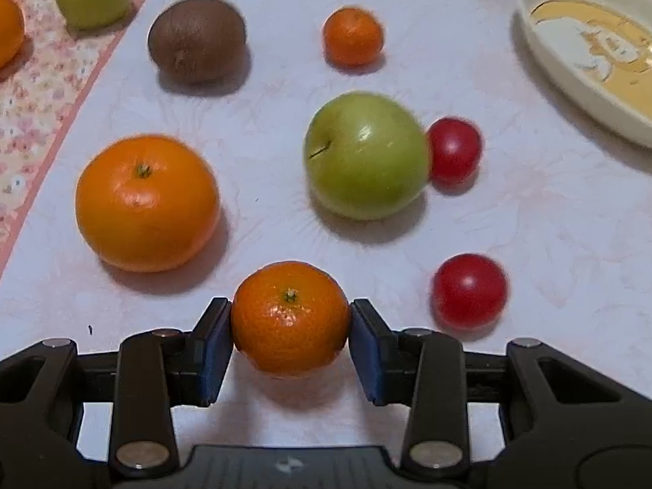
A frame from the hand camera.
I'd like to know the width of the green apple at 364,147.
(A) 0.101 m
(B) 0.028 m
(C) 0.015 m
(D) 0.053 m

(D)

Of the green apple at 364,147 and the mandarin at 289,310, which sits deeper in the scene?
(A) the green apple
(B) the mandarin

(A)

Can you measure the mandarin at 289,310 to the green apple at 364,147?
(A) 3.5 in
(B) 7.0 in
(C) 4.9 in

(A)

